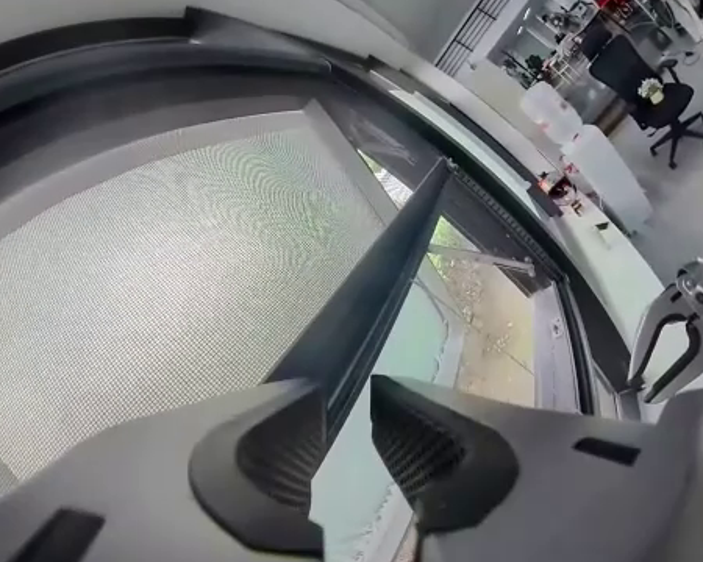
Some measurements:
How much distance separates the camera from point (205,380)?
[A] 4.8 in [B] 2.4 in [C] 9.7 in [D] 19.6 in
C
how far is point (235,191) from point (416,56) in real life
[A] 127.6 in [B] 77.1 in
A
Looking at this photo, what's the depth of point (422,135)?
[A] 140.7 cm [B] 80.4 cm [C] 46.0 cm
C
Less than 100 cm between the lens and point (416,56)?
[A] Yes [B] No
B
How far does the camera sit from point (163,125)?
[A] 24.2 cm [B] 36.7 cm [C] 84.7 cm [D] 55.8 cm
A
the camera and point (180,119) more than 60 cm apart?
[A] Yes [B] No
B
